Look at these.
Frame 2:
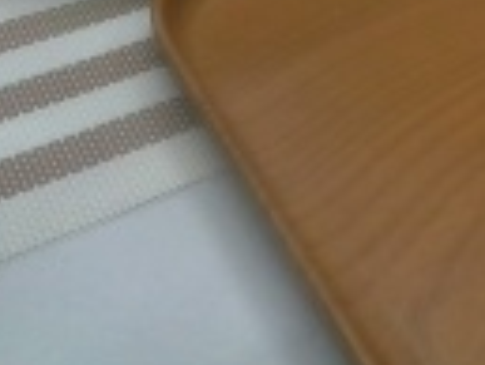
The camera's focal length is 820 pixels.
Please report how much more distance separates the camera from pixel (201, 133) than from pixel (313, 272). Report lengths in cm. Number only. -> 3.5
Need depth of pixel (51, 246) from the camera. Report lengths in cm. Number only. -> 18.1
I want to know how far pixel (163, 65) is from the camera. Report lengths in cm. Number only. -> 21.4
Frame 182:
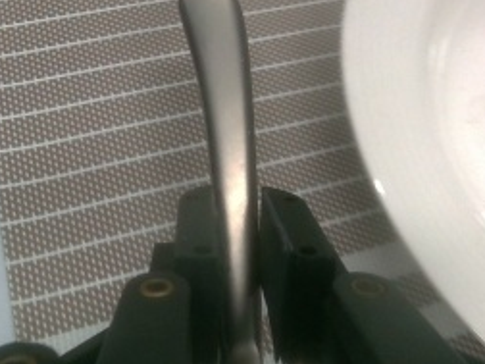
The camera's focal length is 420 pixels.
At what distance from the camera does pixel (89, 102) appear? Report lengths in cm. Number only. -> 14.5
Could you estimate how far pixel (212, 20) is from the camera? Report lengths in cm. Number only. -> 10.7
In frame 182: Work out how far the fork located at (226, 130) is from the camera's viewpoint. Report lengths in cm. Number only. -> 9.9
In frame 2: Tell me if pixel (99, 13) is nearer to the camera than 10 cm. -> No
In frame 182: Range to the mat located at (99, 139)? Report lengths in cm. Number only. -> 14.1
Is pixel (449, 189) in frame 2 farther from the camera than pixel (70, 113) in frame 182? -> Yes
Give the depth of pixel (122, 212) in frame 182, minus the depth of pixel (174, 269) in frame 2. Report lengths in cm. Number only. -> -4.4
